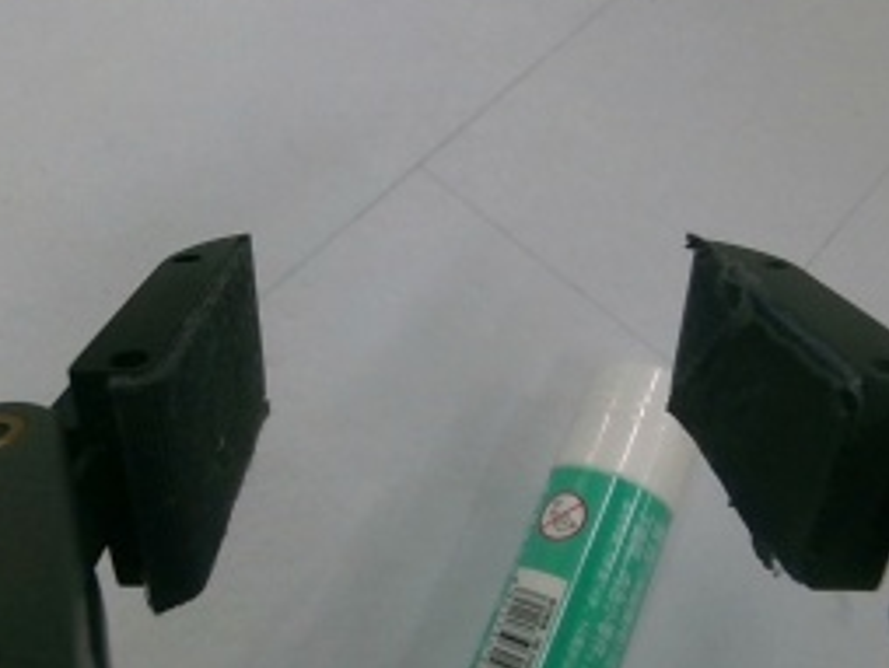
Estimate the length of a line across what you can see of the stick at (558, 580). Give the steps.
Physical size ~ 2.4 cm
Edge pixels: (514, 565), (640, 609)
Size in pixels = sqrt((640 - 514)**2 + (609 - 565)**2) = 133 px
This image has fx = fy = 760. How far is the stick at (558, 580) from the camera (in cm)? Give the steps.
Depth = focal length * physical size / size in pixels = 760 * 2.4 / 133 = 13.7 cm
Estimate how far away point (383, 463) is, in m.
0.169
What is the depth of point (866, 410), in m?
0.076
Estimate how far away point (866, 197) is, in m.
0.200
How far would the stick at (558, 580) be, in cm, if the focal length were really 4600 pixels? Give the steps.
Depth = focal length * physical size / size in pixels = 4600 * 2.4 / 133 = 83.0 cm
